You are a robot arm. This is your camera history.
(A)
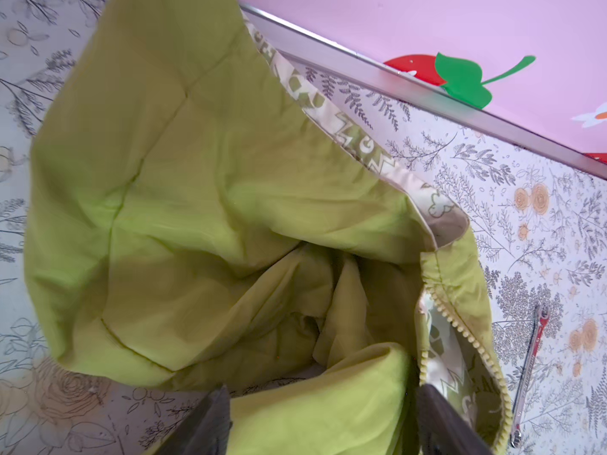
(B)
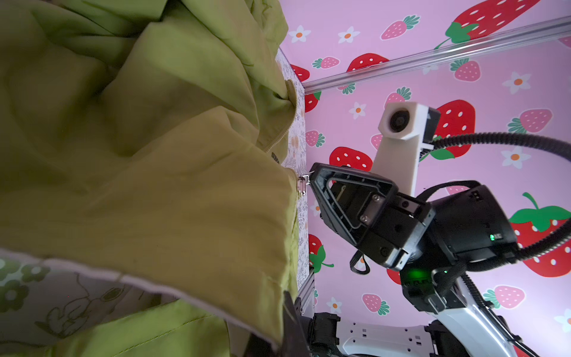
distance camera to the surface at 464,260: 8.2 inches
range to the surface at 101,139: 6.4 inches
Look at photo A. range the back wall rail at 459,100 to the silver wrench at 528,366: 12.8 inches
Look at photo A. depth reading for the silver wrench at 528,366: 13.3 inches
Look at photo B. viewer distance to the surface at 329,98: 33.1 inches
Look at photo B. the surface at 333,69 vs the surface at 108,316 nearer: the surface at 108,316
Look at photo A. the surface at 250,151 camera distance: 7.2 inches
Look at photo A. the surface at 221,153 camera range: 7.2 inches
